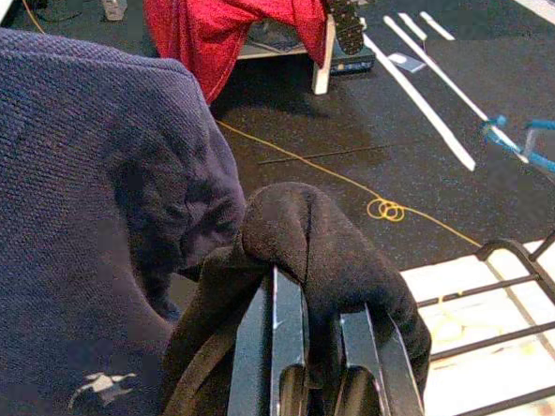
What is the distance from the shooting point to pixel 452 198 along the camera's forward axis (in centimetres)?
109.3

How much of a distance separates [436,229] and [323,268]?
1.03 metres

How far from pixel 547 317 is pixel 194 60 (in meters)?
1.07

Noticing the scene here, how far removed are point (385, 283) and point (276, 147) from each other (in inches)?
44.61

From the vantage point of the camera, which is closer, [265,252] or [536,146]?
[265,252]

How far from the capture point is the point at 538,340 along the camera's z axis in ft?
2.80

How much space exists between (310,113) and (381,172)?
33.5cm

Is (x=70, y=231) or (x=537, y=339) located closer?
(x=70, y=231)

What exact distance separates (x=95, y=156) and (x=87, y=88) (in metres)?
0.02

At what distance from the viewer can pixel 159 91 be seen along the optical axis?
0.391 feet

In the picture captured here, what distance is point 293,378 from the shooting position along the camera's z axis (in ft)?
0.21

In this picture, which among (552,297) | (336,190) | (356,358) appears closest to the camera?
(356,358)

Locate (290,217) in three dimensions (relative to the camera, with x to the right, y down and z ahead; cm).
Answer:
(0.3, 0.2, 9.3)

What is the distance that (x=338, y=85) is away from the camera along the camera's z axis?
4.661 feet

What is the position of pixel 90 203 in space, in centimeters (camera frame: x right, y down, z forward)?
(-6.3, -0.1, 12.9)

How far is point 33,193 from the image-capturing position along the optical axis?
112 millimetres

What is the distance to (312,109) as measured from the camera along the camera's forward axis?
1329mm

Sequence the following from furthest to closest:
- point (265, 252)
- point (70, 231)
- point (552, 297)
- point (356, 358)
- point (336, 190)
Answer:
point (336, 190) > point (552, 297) > point (70, 231) > point (265, 252) > point (356, 358)

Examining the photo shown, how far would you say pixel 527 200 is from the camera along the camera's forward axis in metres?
1.10

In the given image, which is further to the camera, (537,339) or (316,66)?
(316,66)

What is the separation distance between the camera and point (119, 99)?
11.0cm

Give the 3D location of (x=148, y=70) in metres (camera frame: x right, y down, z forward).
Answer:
(-0.039, -0.041, 0.115)

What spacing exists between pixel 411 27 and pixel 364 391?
197.2 centimetres
